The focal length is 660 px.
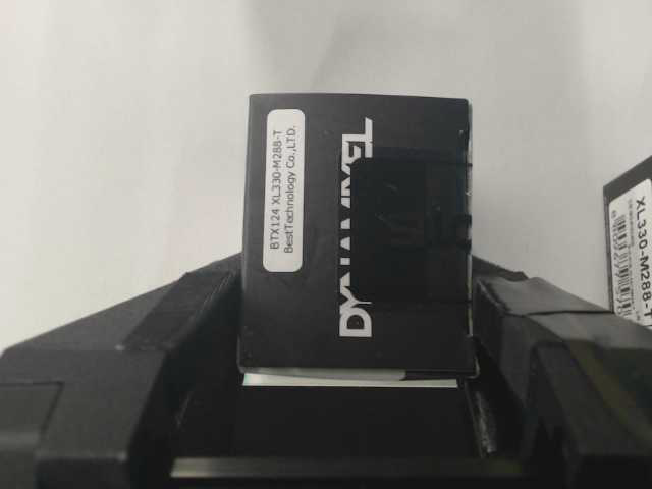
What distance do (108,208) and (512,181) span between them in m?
0.12

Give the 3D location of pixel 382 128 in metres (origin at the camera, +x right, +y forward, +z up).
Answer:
(0.013, 0.138, 0.026)

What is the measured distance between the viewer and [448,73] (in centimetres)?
20.2

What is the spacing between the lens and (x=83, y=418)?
7.2 cm

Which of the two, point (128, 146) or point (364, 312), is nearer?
point (364, 312)

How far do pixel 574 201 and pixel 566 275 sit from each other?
0.074 ft

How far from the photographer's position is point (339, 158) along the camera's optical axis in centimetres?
13.7

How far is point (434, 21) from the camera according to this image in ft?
0.67

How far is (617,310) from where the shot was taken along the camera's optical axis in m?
0.19

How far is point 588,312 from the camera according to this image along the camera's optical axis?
0.10 meters

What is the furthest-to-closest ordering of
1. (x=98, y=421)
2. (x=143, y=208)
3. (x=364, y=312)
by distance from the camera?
1. (x=143, y=208)
2. (x=364, y=312)
3. (x=98, y=421)

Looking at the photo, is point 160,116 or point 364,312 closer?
point 364,312

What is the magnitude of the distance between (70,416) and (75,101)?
0.15m

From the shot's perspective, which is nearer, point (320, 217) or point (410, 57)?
point (320, 217)

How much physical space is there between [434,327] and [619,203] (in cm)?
8.9

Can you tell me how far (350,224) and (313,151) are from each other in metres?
0.02

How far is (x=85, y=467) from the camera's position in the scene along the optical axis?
0.216ft

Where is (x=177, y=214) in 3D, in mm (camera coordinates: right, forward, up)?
(-42, 194, 12)

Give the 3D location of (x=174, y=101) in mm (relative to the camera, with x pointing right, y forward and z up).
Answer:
(-44, 199, 46)

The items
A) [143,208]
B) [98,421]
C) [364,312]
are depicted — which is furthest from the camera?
[143,208]

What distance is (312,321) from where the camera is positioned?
13.0cm

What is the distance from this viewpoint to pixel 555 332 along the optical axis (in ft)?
0.31
